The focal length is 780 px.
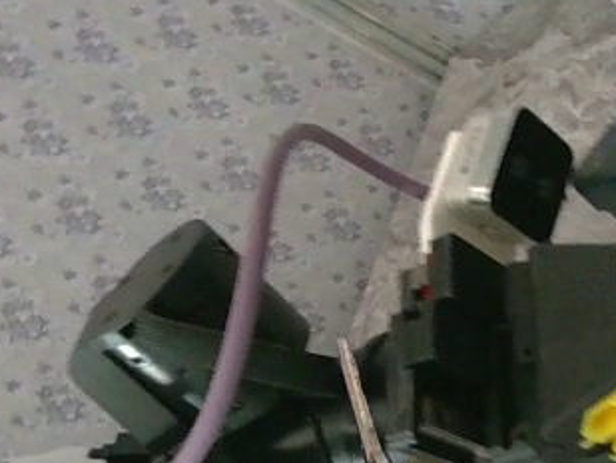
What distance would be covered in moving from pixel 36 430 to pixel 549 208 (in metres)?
0.624

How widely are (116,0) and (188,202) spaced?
0.765 feet

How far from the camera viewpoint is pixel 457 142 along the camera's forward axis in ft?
0.923

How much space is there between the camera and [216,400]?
9.11 inches

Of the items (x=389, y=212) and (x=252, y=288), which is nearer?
(x=252, y=288)

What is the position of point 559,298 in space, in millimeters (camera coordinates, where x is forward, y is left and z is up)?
(223, -74, -20)

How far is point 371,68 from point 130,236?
1.149 feet

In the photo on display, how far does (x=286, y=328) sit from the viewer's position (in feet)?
0.916

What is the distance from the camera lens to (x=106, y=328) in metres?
0.266

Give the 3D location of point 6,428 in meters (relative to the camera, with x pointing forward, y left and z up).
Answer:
(0.752, 0.276, -0.181)

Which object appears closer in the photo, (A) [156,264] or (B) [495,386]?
(B) [495,386]

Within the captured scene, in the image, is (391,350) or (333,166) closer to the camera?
(391,350)

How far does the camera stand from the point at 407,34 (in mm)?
930

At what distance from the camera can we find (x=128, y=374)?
25.9 centimetres

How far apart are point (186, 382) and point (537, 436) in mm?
111

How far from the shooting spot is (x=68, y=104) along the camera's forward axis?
2.709 ft

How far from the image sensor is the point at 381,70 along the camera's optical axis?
0.946 m

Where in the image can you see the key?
(367, 422)
